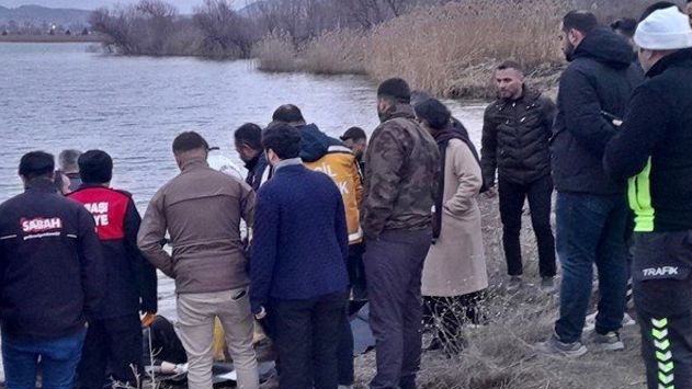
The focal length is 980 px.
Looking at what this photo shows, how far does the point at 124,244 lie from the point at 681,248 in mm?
3122

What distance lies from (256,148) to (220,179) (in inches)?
44.2

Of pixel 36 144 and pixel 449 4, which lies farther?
pixel 449 4

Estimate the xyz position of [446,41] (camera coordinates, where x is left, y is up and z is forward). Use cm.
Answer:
(-307, 474, 3066)

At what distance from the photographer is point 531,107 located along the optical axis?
27.3ft

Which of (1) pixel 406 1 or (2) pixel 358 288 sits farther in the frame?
(1) pixel 406 1

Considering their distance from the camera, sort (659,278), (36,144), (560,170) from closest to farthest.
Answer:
(659,278), (560,170), (36,144)

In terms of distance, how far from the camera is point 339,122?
85.8 feet

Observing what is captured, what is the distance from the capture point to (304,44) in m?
53.2

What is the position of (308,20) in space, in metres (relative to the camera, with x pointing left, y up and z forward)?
(2.74, 12.78, 71.68)

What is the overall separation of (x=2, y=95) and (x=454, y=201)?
40787 millimetres

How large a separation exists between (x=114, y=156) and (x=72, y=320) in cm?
1775

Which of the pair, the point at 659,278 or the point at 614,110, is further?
the point at 614,110

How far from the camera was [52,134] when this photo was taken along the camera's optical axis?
28.2m

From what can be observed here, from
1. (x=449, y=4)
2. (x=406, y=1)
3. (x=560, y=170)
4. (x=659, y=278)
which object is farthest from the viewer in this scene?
(x=406, y=1)

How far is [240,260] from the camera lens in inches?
226

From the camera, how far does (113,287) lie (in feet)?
19.2

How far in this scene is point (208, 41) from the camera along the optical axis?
78310 mm

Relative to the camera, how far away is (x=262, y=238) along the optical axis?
5388 mm

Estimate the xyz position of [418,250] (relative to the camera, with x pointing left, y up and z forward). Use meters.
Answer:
(-0.45, -0.35, 6.29)

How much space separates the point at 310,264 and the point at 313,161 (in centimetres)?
99

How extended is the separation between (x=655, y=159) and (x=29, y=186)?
339cm

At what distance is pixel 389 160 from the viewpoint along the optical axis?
20.1ft
